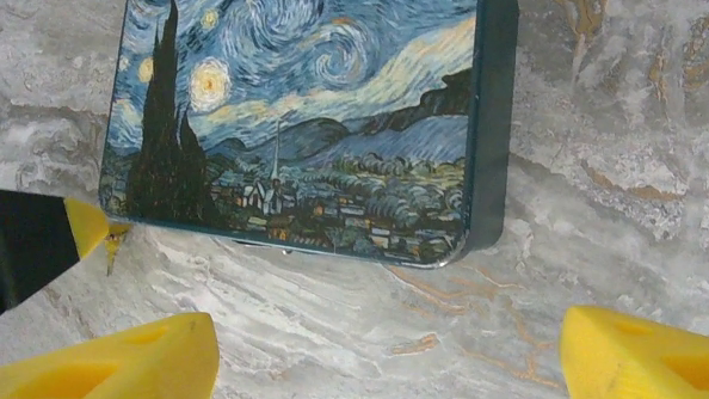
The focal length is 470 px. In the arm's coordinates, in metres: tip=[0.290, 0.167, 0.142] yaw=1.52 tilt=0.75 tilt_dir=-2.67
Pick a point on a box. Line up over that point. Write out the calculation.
Box: pixel (310, 78)
Going straight down, the gripper lands at: (508, 283)
Gap right in the picture ~ -0.052 m
Gap up in the picture ~ 0.078 m
Picture right, in the arm's axes = (cos(yaw), sin(yaw)) = (cos(1.52), sin(1.52)) = (0.051, 0.999)
Picture up, in the arm's axes = (-sin(yaw), cos(yaw)) = (-0.999, 0.051)
Move = gap right * picture right + gap up * picture up = -0.052 * (0.051, 0.999) + 0.078 * (-0.999, 0.051) = (-0.081, -0.048) m
Target = tip + move = (0.290, 0.167) + (-0.081, -0.048) = (0.209, 0.119) m
Length of the move = sqrt((-0.081)**2 + (-0.048)**2) = 0.094 m
Already lined up (within 0.02 m)? 0.094 >= 0.02, so no
